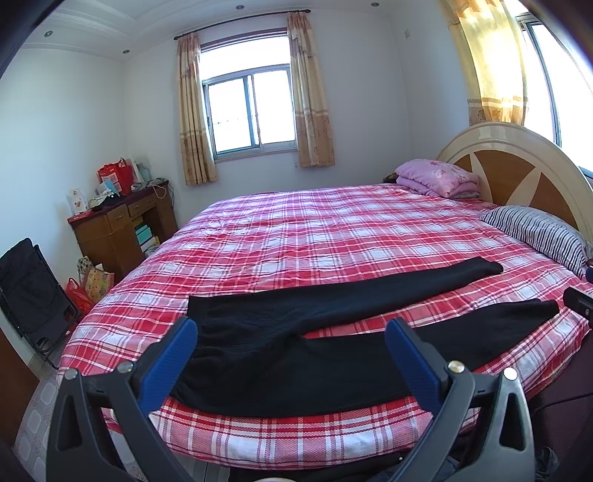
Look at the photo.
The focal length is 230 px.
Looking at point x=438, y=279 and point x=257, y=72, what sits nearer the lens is point x=438, y=279.
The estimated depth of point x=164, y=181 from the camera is 2.2 m.
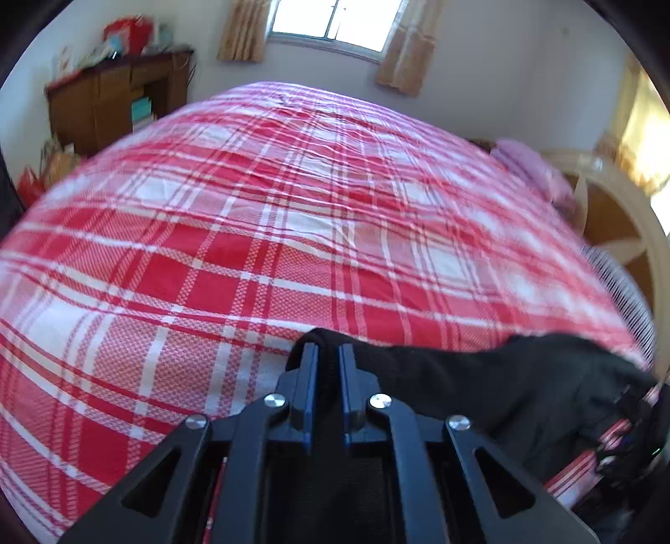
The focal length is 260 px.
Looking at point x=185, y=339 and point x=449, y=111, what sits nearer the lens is point x=185, y=339.
